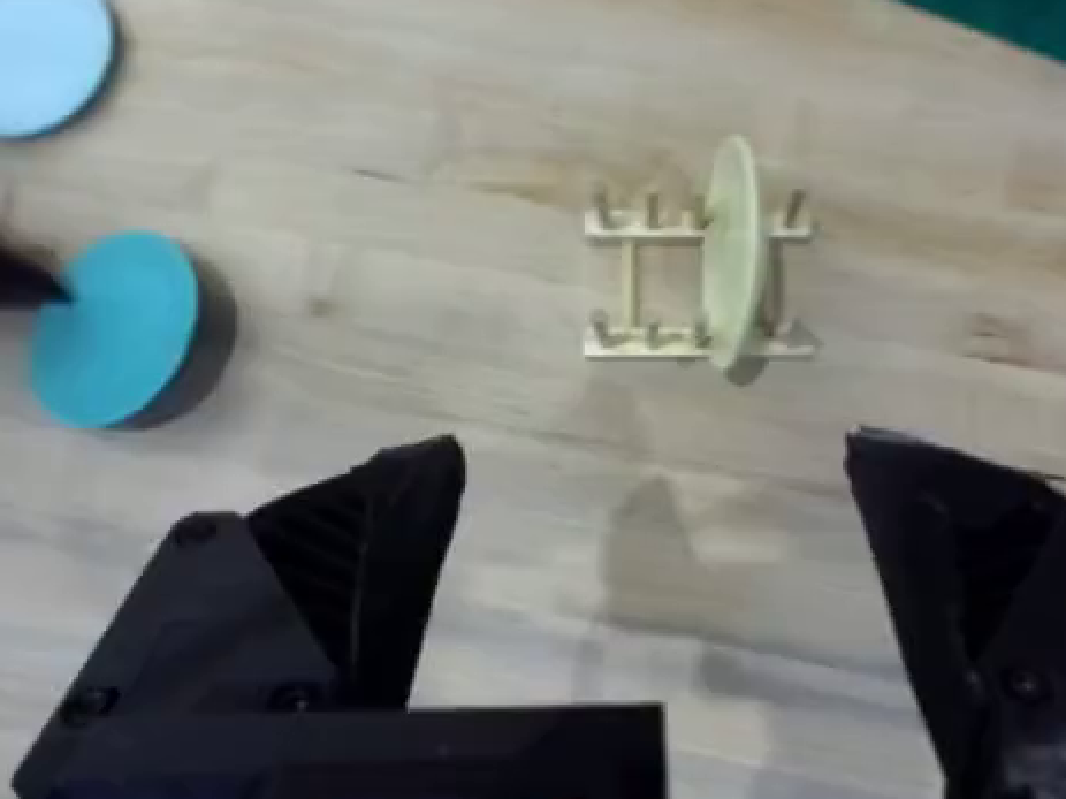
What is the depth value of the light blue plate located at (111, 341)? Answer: Estimated at 45.8 cm.
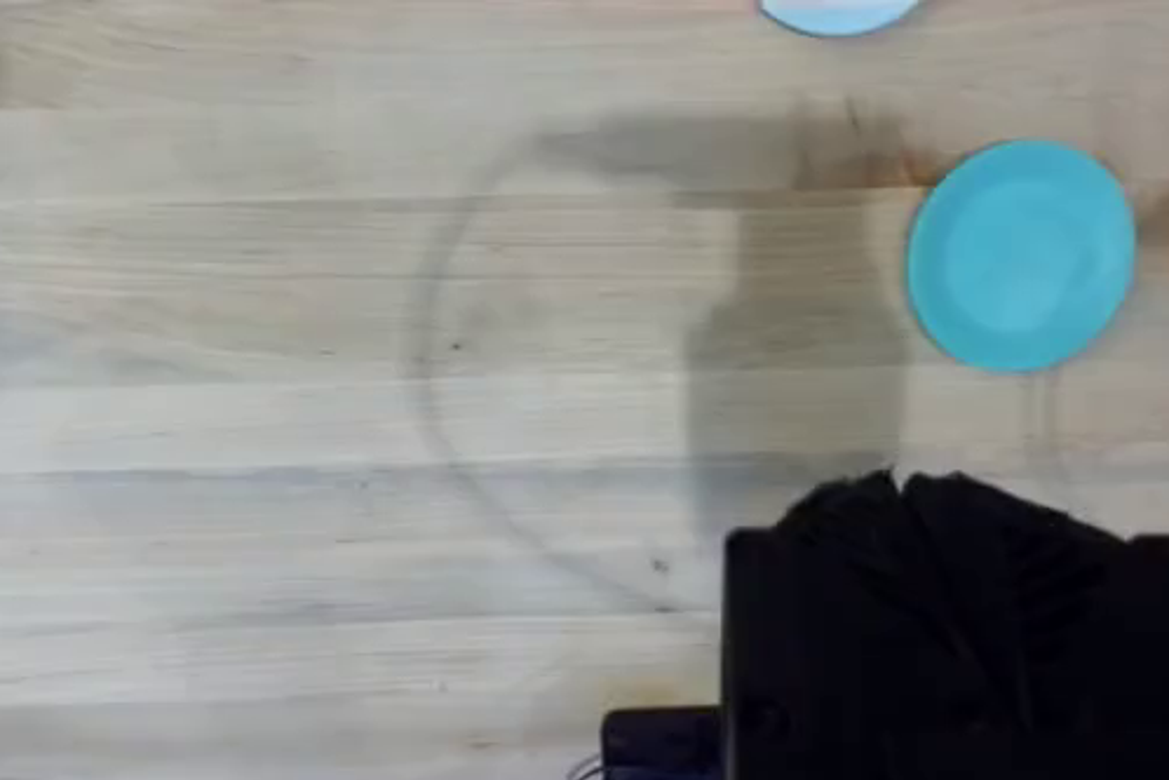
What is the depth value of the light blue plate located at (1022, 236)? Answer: Estimated at 43.3 cm.
